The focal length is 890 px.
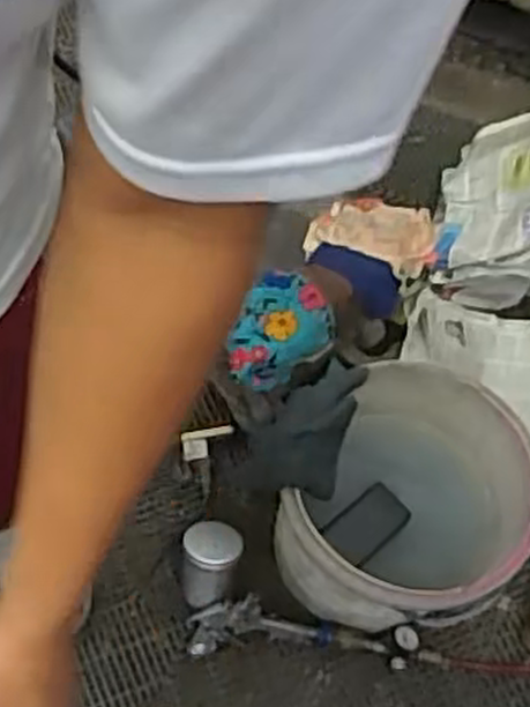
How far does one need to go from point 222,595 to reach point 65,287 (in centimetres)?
83.8

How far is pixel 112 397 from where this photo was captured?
0.392 metres

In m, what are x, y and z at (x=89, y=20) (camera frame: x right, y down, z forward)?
(-0.055, -0.100, 0.285)

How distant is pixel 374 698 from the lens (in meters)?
1.209

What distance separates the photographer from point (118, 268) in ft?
1.213

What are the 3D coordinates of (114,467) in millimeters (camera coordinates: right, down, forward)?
(-69, 53, 405)

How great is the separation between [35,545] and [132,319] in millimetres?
134

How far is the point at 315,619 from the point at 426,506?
23.6cm

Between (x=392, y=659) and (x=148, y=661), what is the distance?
0.333 m

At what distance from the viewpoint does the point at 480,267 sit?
1421 mm

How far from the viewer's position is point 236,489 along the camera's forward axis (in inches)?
51.89

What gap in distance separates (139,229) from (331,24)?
116 mm

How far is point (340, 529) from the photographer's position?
113.6 cm

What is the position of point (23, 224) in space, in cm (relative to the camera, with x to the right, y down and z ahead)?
(-13.3, -7.0, 49.1)

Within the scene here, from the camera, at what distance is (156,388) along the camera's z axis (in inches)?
15.30

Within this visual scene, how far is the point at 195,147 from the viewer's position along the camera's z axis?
31.2 cm

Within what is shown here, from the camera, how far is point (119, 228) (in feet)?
1.194
